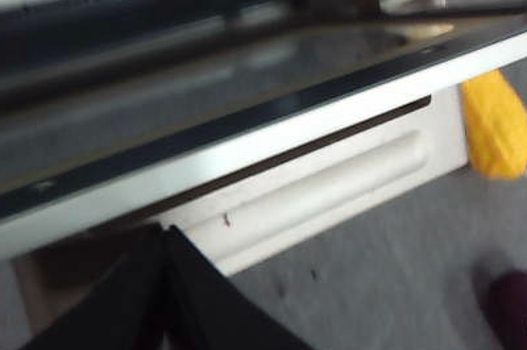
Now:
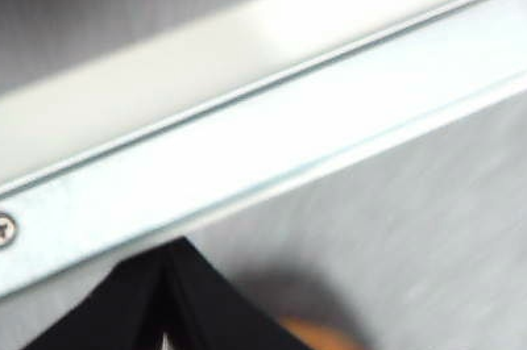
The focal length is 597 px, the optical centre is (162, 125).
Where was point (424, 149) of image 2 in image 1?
out of view
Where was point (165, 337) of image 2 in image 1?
on the gripper
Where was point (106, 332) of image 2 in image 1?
on the gripper
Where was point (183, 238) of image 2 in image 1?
on the gripper
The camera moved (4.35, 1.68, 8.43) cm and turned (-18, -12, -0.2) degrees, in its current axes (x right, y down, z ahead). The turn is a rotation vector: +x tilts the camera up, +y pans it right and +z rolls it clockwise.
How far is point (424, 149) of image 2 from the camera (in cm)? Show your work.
Same point in image 1: out of view, so can't triangulate
Depth ≈ 25.6 cm
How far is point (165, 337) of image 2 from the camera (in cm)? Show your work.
Same point in image 1: it moves with the camera, so can't triangulate
Depth ≈ 11.8 cm
